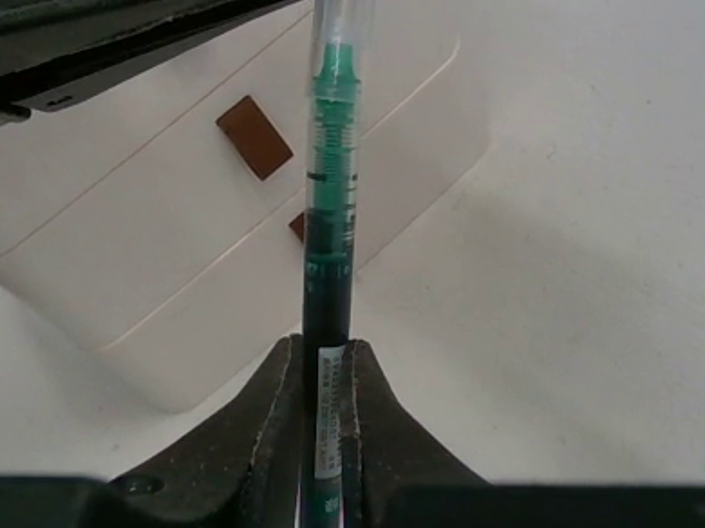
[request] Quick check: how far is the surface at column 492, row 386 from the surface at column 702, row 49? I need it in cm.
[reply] 25.3 cm
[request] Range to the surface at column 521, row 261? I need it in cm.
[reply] 39.0 cm
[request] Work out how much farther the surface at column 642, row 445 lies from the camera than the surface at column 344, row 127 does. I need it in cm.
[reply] 18.0 cm
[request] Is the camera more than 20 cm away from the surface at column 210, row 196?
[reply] yes
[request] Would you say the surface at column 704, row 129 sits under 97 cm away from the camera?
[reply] yes
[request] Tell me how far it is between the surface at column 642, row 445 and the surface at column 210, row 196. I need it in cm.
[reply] 22.9 cm
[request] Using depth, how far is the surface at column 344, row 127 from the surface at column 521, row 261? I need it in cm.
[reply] 28.0 cm
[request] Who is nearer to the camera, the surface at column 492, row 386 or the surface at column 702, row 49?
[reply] the surface at column 492, row 386
